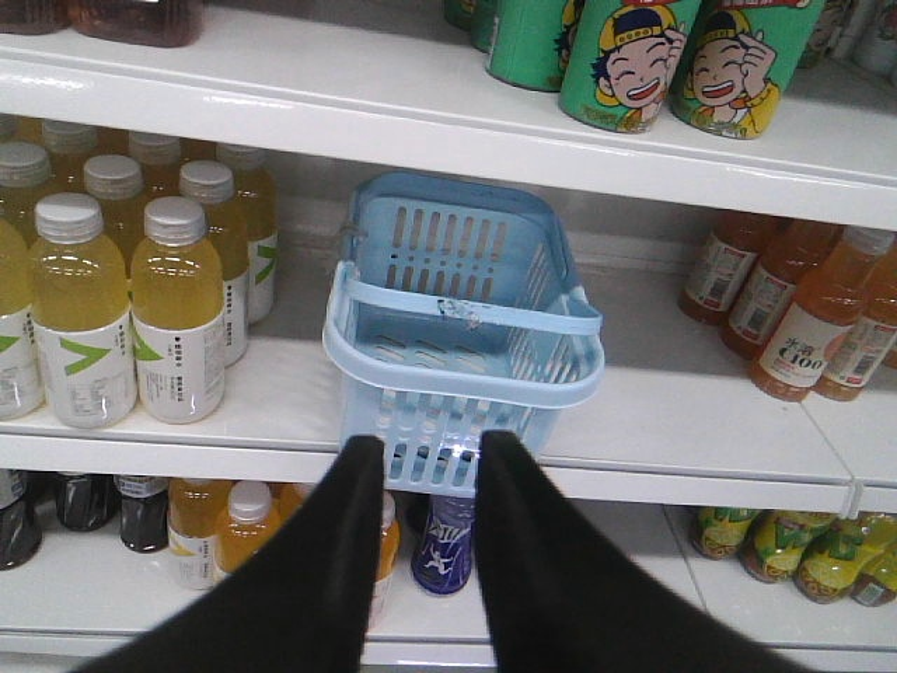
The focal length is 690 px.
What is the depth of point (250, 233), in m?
0.608
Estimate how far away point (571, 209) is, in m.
0.860
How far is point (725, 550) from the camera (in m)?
0.913
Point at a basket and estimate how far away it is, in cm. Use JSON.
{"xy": [449, 412], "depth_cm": 48.5}
